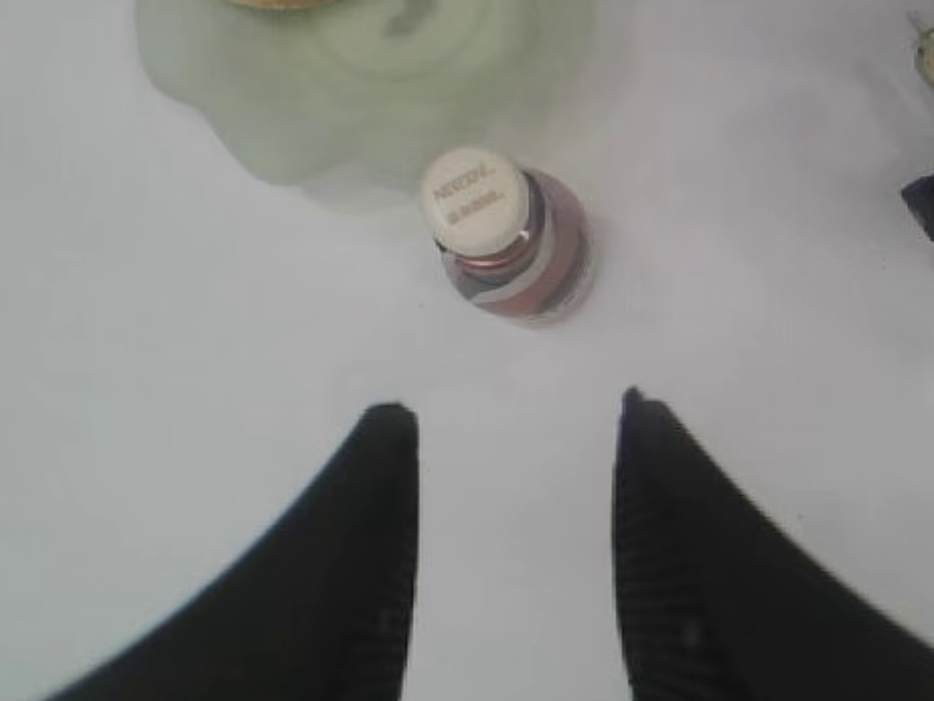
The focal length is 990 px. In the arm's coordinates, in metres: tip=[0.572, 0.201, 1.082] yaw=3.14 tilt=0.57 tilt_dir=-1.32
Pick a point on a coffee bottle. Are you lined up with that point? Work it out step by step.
Coffee bottle: at (507, 236)
Spot straight below the gripper: (619, 415)
Offset right in the picture ≈ -0.026 m
Offset up in the picture ≈ 0.055 m
Picture right, in the arm's axes = (cos(yaw), sin(yaw)) = (cos(3.14), sin(3.14)) = (-1.000, 0.002)
Picture up, in the arm's axes = (-sin(yaw), cos(yaw)) = (-0.002, -1.000)
Move = offset right × picture right + offset up × picture up = -0.026 × (-1.000, 0.002) + 0.055 × (-0.002, -1.000) = (0.026, -0.055) m
Target = tip + move = (0.572, 0.201) + (0.026, -0.055) = (0.598, 0.146) m
Length of the move = √(0.026² + (-0.055)²) = 0.061 m
Lined up (within 0.02 m)? 0.061 ≥ 0.02, so no
